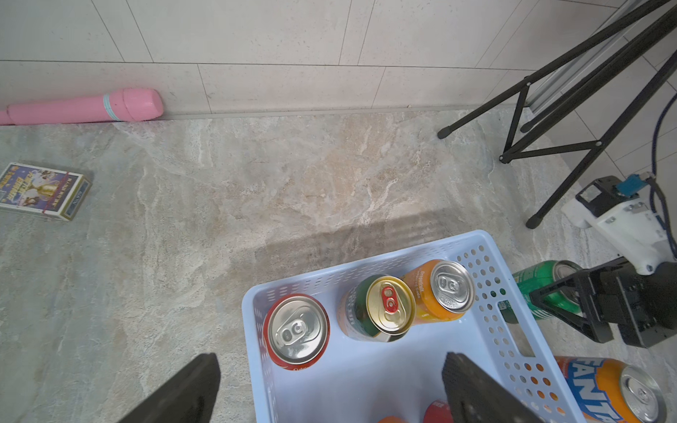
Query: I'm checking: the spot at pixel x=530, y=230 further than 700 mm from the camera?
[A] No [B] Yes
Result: [A]
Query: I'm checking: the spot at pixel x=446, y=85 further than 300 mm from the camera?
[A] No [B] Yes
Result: [B]
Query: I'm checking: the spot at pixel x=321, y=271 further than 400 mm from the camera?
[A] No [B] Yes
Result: [A]
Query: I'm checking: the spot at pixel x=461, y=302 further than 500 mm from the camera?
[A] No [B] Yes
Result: [A]
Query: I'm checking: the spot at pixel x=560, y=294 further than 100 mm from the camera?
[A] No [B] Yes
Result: [B]
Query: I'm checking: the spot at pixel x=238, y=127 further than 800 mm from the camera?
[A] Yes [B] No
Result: [B]
